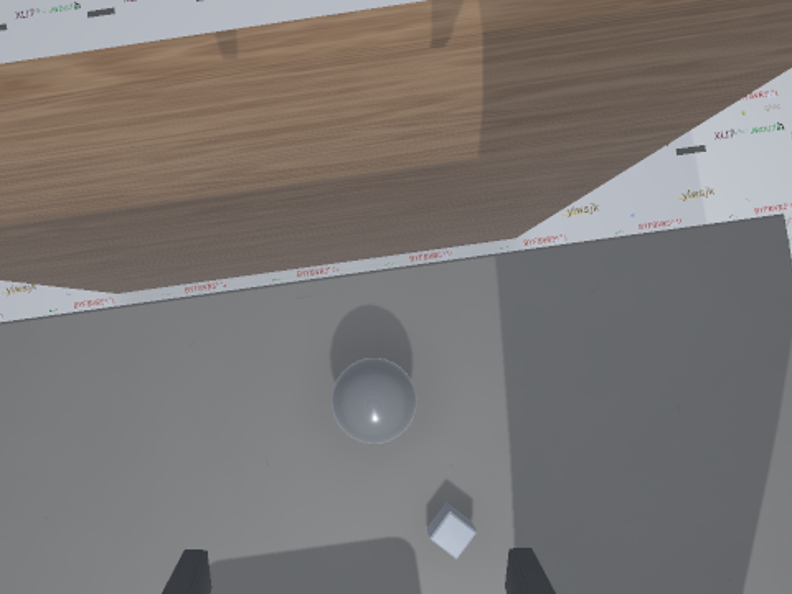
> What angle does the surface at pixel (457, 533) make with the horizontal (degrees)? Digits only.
1
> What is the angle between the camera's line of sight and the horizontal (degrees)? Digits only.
87
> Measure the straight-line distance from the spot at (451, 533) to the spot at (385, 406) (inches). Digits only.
4
